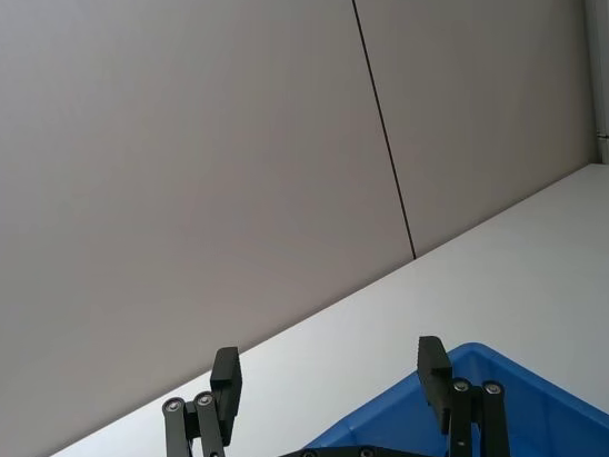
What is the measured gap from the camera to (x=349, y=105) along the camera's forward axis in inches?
22.12

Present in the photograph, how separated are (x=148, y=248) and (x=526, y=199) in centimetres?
61.2

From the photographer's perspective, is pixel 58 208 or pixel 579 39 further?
pixel 579 39

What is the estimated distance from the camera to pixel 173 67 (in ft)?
1.507

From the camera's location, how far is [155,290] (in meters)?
0.485

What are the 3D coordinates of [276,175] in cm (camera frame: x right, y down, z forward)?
(-3.5, -6.5, 53.3)

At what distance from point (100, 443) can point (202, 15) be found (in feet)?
1.522

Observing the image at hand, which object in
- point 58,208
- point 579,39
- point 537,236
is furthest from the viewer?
point 579,39

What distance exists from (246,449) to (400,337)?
0.199m

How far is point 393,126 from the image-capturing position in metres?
0.598

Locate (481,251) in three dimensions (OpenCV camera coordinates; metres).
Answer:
(0.250, 0.033, 0.617)

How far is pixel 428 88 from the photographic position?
0.612 meters

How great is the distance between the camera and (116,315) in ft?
1.538

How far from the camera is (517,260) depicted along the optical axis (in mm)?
569

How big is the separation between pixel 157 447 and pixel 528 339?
14.80 inches

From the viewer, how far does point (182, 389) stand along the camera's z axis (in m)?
0.511

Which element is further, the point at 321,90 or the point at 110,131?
the point at 321,90

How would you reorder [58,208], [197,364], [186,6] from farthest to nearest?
[197,364] > [186,6] > [58,208]

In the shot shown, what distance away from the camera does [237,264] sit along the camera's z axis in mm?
528

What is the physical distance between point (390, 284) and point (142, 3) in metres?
0.450

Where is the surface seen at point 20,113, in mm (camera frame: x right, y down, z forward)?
(-268, -108, 405)

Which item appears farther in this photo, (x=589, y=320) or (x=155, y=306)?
(x=155, y=306)

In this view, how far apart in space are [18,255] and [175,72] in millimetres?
239
